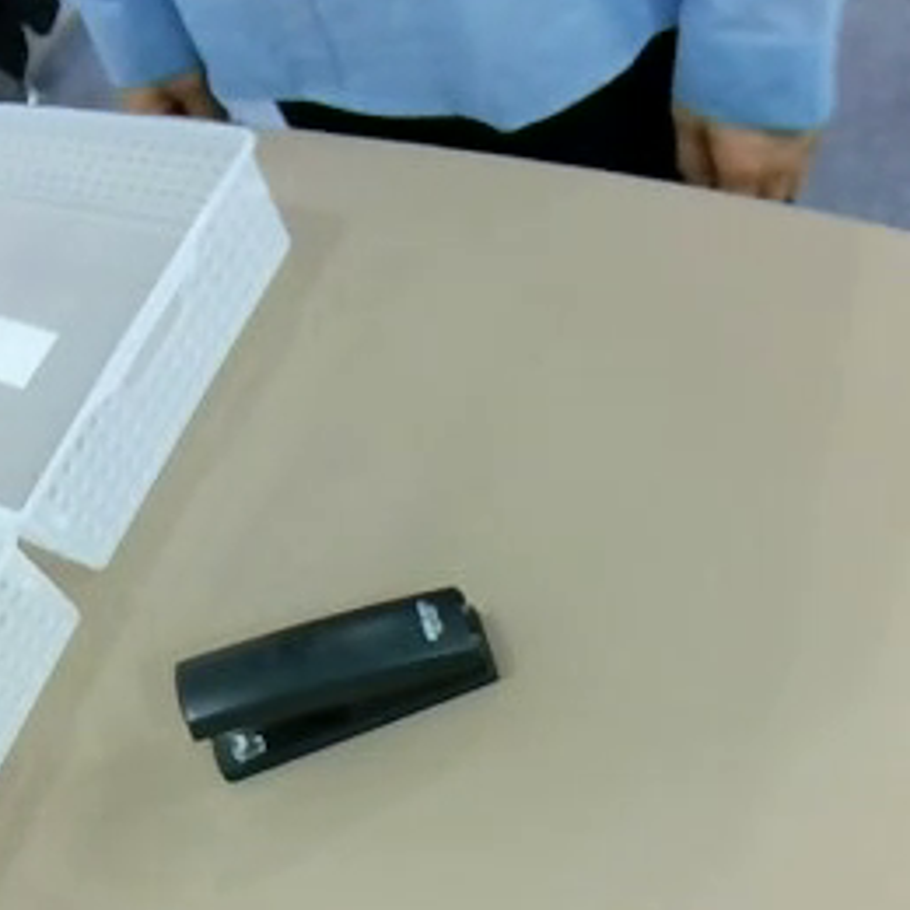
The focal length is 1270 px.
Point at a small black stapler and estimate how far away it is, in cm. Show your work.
Position in the image: (306, 687)
Edges: (191, 726), (479, 630)
Size in pixels = sqrt((479 - 191)^2 + (726 - 630)^2) = 304 px
True size: about 11.2 cm
Depth = focal length * true size / size in pixels = 1270 * 11.2 / 304 = 46.8 cm
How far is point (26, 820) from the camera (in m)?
0.54
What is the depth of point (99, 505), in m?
0.56
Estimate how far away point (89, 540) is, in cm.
56.5
